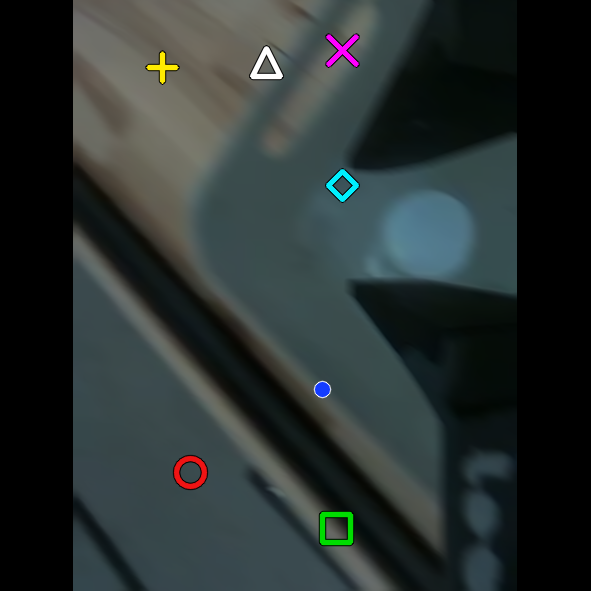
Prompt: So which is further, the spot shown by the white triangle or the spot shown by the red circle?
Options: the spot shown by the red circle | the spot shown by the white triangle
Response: the spot shown by the red circle

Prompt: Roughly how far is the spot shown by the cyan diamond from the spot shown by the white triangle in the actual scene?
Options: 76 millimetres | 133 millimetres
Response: 76 millimetres

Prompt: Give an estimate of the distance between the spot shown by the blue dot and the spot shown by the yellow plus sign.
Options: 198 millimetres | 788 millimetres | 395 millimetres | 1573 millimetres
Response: 198 millimetres

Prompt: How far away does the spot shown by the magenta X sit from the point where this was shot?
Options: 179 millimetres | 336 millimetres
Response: 179 millimetres

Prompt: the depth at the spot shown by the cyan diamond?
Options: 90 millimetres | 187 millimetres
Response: 187 millimetres

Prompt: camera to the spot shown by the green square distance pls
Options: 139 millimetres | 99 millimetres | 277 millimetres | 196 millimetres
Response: 196 millimetres

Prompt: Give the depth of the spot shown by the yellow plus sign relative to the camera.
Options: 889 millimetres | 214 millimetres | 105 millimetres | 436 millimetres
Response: 214 millimetres

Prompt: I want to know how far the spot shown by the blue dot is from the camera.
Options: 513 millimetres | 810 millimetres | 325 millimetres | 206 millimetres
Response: 206 millimetres

